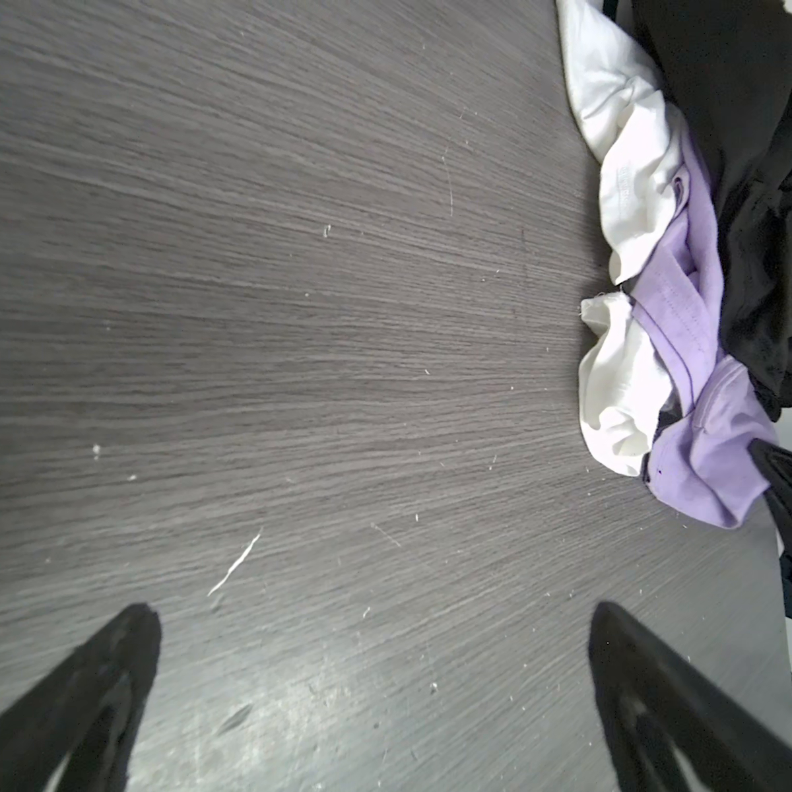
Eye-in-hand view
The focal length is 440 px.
closer to the fingers: the lilac cloth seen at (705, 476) or the white fabric garment seen at (626, 383)
[A] the white fabric garment [B] the lilac cloth
[A]
how much distance between gripper fingers and the black garment seen at (789, 122)
[A] 90.4 cm [B] 43.0 cm [C] 20.5 cm
[B]
